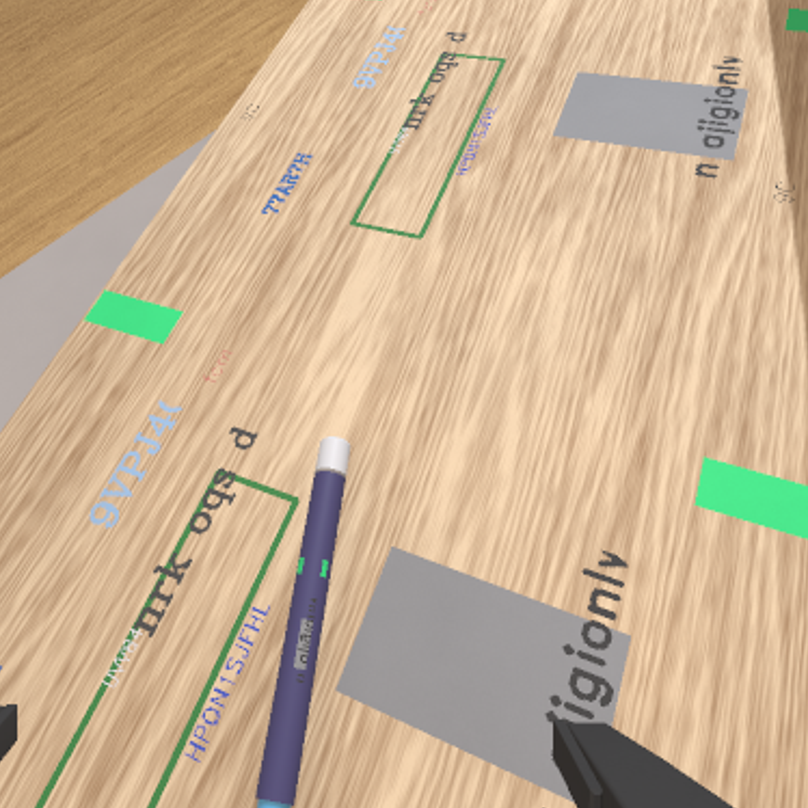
Aiming the tool tip at the surface at (582, 489) without moving forward requires 8.0 cm right and 2.3 cm up.
Measured sideways from the fingers, the position of the surface at (132, 696) is 4.9 cm left.
The axial distance from the jaws to the surface at (290, 286) is 15.3 cm.
The gap from the gripper tips to the pen at pixel (301, 644) is around 6.9 cm.
Depth-wise, along the approach, the surface at (132, 696) lies in front of the fingers by 7.5 cm.
